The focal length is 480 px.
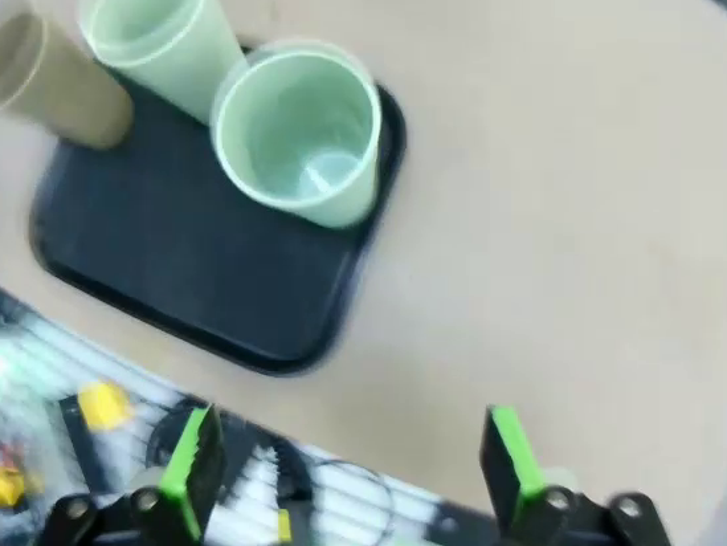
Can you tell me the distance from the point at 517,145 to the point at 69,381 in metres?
0.634

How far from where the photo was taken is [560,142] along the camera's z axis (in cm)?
39.3

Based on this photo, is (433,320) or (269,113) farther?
(433,320)

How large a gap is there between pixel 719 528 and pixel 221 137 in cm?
60.4

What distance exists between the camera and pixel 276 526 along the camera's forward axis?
542 mm

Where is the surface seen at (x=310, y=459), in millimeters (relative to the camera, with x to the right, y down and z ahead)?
(-62, 223, 546)

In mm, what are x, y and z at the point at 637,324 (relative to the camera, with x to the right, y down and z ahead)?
(244, 43, 380)

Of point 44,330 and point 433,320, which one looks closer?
point 433,320

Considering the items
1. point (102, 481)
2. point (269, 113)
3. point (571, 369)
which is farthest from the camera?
point (102, 481)

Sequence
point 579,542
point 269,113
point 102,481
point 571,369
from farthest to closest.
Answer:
1. point 102,481
2. point 571,369
3. point 269,113
4. point 579,542

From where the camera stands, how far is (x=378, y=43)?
16.02 inches

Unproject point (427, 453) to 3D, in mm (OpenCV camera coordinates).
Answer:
(55, 154, 390)

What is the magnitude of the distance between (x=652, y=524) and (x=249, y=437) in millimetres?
511

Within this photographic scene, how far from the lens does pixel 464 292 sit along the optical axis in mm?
394

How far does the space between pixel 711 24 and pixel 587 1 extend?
16.7cm

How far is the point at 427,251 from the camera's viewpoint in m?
0.398

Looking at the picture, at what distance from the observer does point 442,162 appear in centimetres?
40.0

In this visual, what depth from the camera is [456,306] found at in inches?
15.52

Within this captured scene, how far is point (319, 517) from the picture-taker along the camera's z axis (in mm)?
542

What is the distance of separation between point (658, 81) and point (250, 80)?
389 mm

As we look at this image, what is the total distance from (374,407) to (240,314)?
14.0cm

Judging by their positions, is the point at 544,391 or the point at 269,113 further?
the point at 544,391

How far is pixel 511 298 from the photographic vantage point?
391 mm
